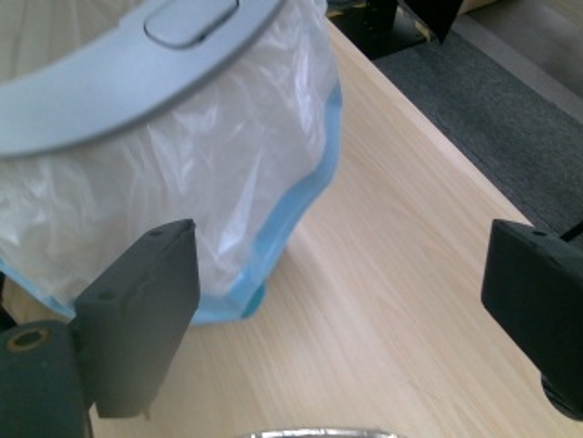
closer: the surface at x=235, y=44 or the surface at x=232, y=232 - The surface at x=235, y=44
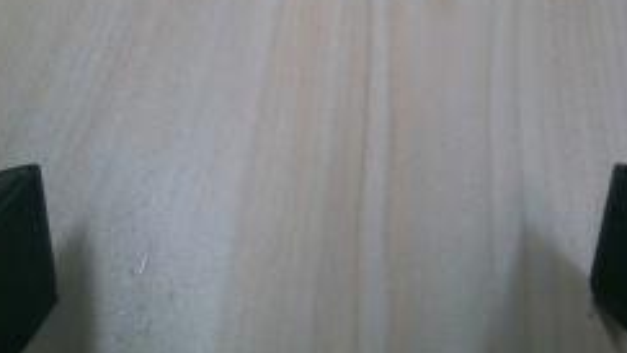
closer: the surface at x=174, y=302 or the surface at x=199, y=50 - The surface at x=174, y=302
